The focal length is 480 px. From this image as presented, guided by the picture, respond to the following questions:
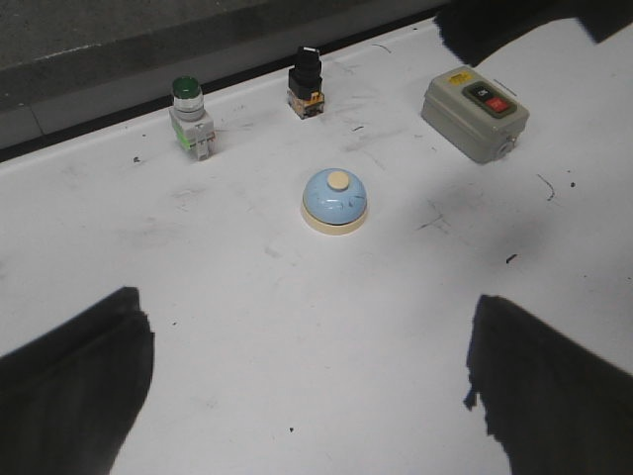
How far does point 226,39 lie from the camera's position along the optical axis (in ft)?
1.661

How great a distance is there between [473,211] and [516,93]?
0.209m

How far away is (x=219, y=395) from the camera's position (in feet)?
1.136

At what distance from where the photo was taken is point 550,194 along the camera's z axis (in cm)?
49.4

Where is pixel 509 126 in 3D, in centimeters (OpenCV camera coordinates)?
(19.1, -8.8, 48.3)

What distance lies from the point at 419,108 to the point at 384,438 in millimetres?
366

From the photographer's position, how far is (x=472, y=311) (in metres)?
0.404

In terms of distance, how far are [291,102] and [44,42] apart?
0.789ft

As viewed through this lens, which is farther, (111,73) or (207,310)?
(111,73)

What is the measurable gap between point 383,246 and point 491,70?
1.061 ft

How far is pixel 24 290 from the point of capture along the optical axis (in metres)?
0.385

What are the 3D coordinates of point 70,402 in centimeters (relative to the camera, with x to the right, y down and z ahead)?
(-3.7, 2.8, 7.4)

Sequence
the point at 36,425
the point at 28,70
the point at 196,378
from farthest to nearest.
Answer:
1. the point at 28,70
2. the point at 196,378
3. the point at 36,425

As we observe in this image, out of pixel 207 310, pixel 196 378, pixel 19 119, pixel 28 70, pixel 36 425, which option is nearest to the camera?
pixel 36 425

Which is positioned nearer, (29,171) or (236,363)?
(236,363)

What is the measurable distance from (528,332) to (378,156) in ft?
1.423

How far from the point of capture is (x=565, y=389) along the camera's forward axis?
75 millimetres

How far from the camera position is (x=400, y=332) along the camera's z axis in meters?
0.388

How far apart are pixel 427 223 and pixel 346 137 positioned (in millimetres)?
134

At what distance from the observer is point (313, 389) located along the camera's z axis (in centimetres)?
35.4

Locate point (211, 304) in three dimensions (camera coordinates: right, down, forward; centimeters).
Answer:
(-8.5, 7.1, 39.0)

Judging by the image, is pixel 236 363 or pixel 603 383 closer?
pixel 603 383

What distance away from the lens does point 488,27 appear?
26.5 cm
